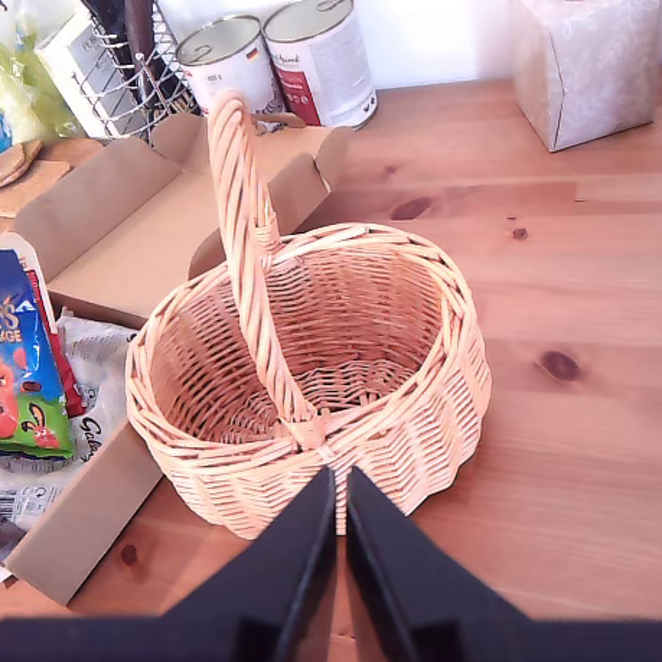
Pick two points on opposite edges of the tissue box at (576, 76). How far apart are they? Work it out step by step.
Physical size ≈ 13.4 cm
Endpoints: (512, 76), (658, 76)
Size in the image = 658 - 512 = 146 px
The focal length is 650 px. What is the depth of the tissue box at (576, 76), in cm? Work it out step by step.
Depth = focal length · physical size / size in the image = 650 · 13.4 / 146 = 59.7 cm
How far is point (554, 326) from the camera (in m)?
0.48
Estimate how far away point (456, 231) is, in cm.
58.4
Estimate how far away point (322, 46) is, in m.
0.67
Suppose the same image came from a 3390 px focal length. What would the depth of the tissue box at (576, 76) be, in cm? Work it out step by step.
Depth = focal length · physical size / size in the image = 3390 · 13.4 / 146 = 311.1 cm
